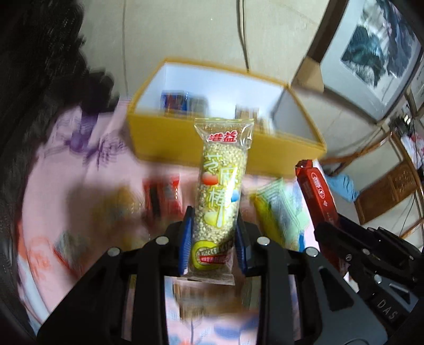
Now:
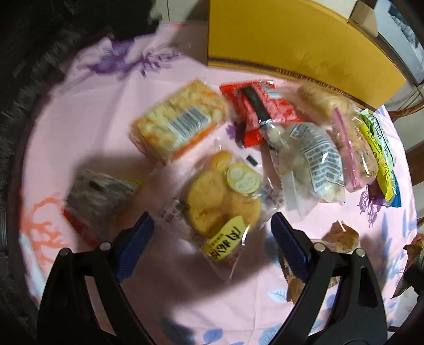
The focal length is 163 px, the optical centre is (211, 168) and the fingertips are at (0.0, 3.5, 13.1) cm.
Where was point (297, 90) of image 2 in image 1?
[190, 187]
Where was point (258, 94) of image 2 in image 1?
[158, 195]
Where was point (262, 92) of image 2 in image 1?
[161, 193]
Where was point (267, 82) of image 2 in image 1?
[173, 179]
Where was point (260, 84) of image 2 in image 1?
[163, 185]
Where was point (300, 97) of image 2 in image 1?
[189, 193]
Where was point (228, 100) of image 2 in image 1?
[144, 194]
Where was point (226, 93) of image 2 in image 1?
[144, 188]
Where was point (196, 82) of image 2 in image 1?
[122, 189]
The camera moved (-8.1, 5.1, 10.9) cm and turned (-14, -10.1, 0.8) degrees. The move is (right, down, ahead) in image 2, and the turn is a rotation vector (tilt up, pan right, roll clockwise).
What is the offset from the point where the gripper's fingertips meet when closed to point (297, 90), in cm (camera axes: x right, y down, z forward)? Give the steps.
Match in image 1: (190, 187)
Lens distortion: too large to triangulate
Estimated depth ≈ 14.4 cm
Right of the camera ≈ 9.3 cm
Down from the camera ≈ -8.4 cm
From the fingertips = (right, down, depth) - fingertips = (9.3, -8.4, 14.4) - (0.0, 3.5, 13.1) = (9.3, -11.9, 1.3) cm
Between the fingers? no
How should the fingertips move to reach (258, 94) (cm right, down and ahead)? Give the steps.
Match in image 1: (158, 195)
Lens distortion: too large to triangulate
Estimated depth ≈ 13.9 cm
Right of the camera ≈ 4.5 cm
Down from the camera ≈ -7.1 cm
From the fingertips = (right, down, depth) - fingertips = (4.5, -7.1, 13.9) - (0.0, 3.5, 13.1) = (4.5, -10.6, 0.8) cm
Between the fingers? no
